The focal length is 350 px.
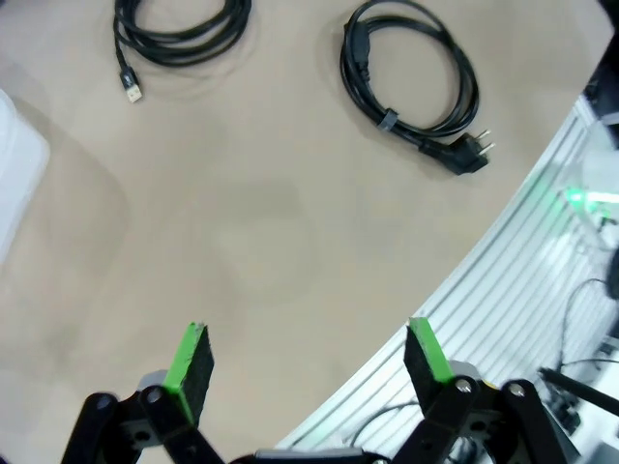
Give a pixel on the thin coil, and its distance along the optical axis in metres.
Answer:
(179, 23), 0.274 metres

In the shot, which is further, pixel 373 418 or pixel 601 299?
pixel 601 299

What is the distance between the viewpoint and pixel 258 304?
305 millimetres

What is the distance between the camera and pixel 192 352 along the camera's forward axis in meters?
0.12

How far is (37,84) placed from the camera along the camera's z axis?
250mm

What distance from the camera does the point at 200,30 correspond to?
266mm

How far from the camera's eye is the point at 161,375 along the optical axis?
0.11 meters

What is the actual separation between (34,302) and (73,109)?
19.0 cm

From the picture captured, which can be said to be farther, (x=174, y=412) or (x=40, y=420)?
(x=40, y=420)

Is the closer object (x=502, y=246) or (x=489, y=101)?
(x=489, y=101)

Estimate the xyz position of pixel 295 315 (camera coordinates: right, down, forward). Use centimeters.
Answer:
(-1.2, 7.0, 31.2)

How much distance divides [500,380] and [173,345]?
1.859 feet

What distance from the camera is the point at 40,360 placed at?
0.881ft

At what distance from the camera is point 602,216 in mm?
506

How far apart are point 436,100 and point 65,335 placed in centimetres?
43.9

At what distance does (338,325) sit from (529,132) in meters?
0.32

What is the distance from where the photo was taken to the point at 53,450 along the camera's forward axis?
0.896 ft

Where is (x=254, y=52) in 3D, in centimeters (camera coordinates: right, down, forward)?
(-4.9, -17.1, 28.9)
